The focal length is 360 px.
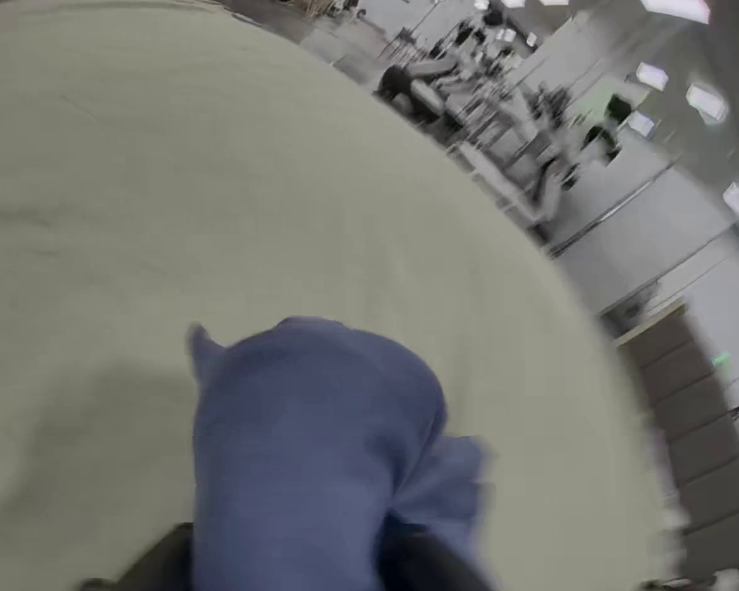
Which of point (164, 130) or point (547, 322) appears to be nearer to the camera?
point (164, 130)

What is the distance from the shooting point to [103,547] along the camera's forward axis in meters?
0.089

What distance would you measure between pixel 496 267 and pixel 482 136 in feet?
14.260

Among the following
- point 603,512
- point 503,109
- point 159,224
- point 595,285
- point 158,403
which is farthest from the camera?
point 503,109

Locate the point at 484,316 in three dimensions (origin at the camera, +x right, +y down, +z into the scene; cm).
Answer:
(14.1, 2.3, 43.0)

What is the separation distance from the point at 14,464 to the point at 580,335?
998 mm

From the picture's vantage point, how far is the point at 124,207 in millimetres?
192

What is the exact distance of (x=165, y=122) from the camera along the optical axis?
27.0cm

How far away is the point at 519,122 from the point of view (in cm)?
348.5

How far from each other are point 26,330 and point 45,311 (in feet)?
0.049

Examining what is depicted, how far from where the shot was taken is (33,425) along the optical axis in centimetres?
9.7

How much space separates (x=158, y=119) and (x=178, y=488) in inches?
12.16

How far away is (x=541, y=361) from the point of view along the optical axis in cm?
49.4

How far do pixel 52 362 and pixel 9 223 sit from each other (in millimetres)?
98

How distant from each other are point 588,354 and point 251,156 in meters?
0.842

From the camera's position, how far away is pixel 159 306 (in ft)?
0.560

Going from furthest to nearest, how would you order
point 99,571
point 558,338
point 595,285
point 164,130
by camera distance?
point 595,285
point 558,338
point 164,130
point 99,571

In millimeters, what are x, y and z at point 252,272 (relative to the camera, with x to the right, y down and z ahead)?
(-76, -17, 229)

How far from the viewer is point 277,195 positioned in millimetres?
301

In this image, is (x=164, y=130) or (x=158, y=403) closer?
(x=158, y=403)

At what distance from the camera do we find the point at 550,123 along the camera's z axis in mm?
2134

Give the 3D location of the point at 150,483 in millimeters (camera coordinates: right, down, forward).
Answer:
(-92, 79, 118)

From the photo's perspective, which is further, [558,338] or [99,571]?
[558,338]
